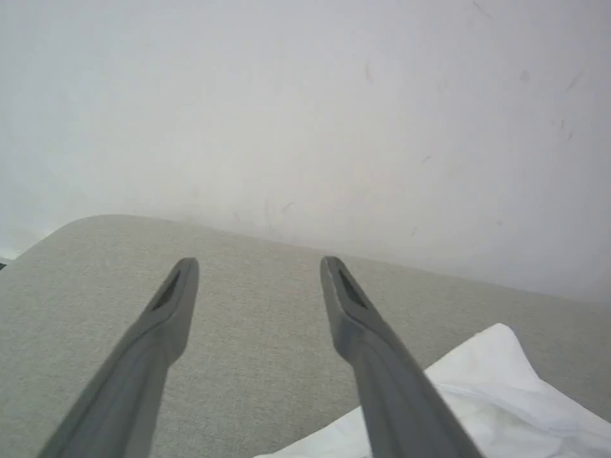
how far away is the surface at (569, 262) from the camera in this shot
A) 102.0cm B) 58.3cm
B
What's the depth of the surface at (248, 269) in this frame?
A) 78.3cm B) 38.9cm
B
Estimate the camera's range to the surface at (204, 402).
A) 72.7cm B) 41.5cm C) 23.7cm
C
how far past the surface at (510, 380) is the surface at (105, 165), depth-wise
A) 56.4cm B) 29.4cm
B
What distance separates the surface at (161, 182) from the camera?
A) 238.1cm B) 481.6cm C) 58.2cm D) 117.7cm
C
Quick check: how far is the surface at (161, 182) from the white cloth at (503, 395)?
A) 145.1cm B) 92.1cm C) 58.5cm
C
